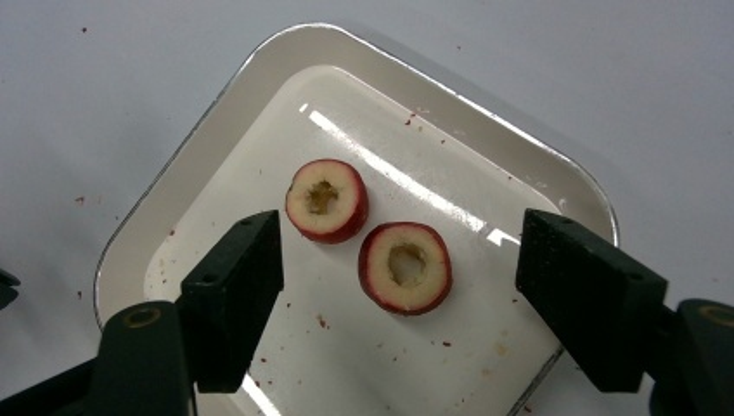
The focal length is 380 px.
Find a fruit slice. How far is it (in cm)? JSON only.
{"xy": [405, 279], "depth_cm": 11.7}
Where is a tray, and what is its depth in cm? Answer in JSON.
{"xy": [322, 99], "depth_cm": 15.8}
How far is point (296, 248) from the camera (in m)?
0.147
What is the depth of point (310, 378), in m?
0.136
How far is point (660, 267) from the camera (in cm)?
11.6
